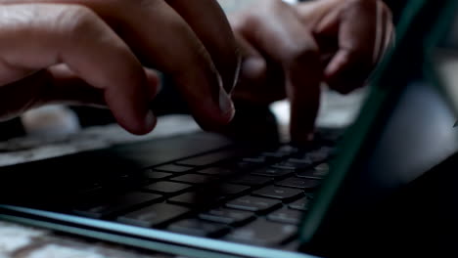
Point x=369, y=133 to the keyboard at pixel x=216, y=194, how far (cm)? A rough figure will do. 10 centimeters
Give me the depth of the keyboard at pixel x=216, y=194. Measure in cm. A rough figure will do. 37 centimeters
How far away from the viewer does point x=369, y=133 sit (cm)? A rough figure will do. 29 centimeters
